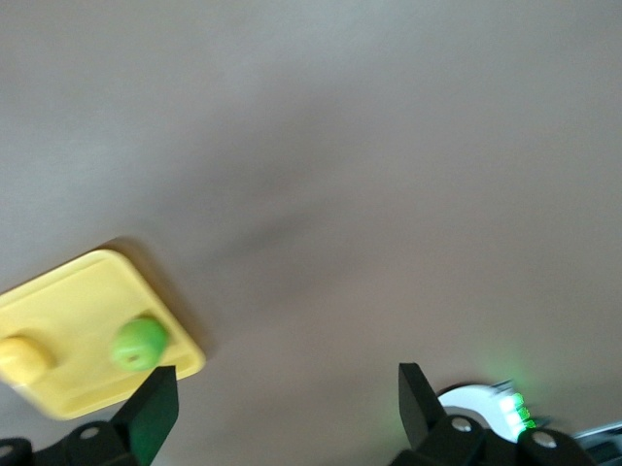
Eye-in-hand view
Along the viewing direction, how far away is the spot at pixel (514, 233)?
Estimated at 54 centimeters.
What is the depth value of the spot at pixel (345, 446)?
About 76 centimeters.
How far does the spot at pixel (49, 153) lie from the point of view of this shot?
That's 50 centimeters.
